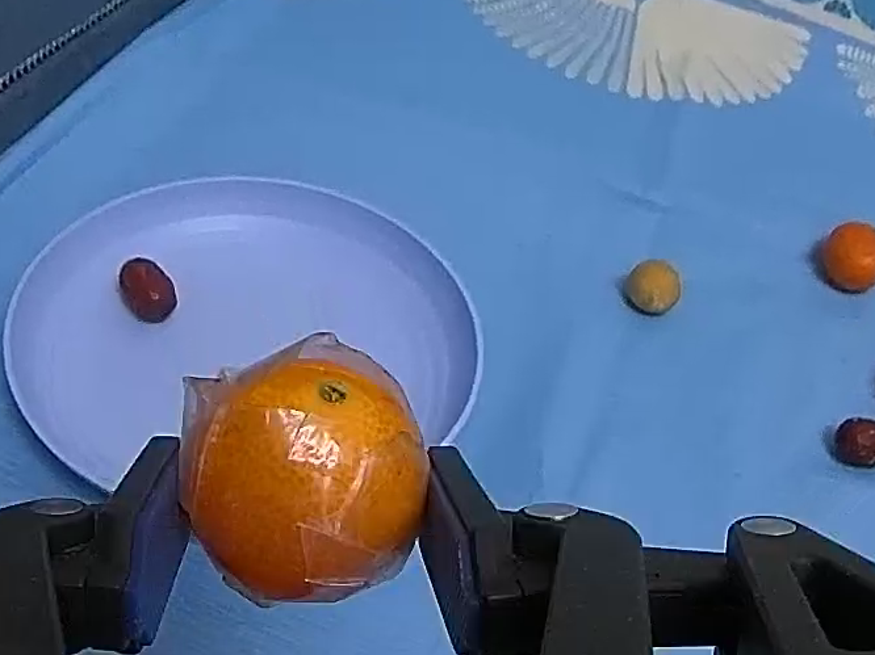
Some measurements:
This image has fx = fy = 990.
<question>Does the orange fruit at column 310, row 478 measure less than 10 mm in width? (yes/no)</question>
<answer>no</answer>
<question>If the robot picked up the orange fruit at column 310, row 478 and carried it to the dark red fruit at column 142, row 282, would that object end up farther from the camera or closer to it than where it started?</question>
<answer>farther</answer>
<question>To reach the dark red fruit at column 142, row 282, does the orange fruit at column 310, row 478 need to go left or right, judging by the image?</question>
<answer>left</answer>
